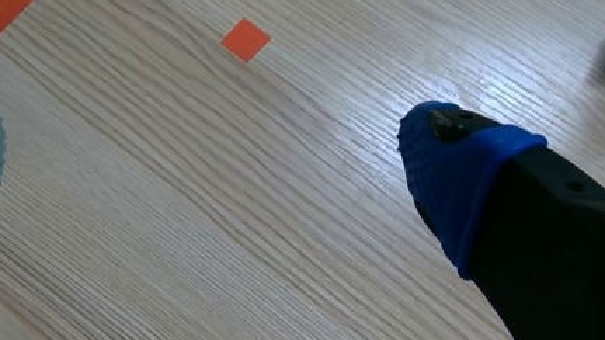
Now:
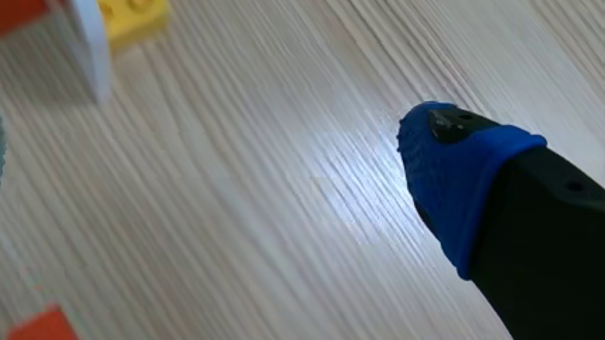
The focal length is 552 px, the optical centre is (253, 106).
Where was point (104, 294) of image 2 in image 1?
[268, 4]
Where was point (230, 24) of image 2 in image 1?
out of view
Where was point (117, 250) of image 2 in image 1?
out of view
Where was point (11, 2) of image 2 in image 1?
out of view
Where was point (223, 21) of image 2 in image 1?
out of view
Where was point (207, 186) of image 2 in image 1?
out of view
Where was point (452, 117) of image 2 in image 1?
on the gripper
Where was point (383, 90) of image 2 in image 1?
out of view
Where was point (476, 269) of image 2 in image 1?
on the gripper
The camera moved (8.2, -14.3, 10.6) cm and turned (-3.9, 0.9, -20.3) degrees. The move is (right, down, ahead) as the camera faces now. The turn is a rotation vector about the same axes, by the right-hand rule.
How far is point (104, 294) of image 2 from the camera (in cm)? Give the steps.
In image 1: (268, 4)
Lens distortion: small
Without the rotation = (268, 4) rotated by (3.9, -0.9, 20.3) degrees = (301, -24)
Parallax in y = -24 − 294 = -318 px
Pixels from centre = -24 − 106 = -130 px
Depth = (focal length × move down − pixels from centre × move ahead) / parallax = (552 × (-14.3) − (-130) × 10.6) / (-318) = (-7893.6 − (-1378)) / (-318) = -6515.6 / (-318) = 20.5 cm
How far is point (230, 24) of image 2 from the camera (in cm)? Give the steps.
In image 1: out of view, so can't triangulate
Depth by eye ≈ 23.1 cm
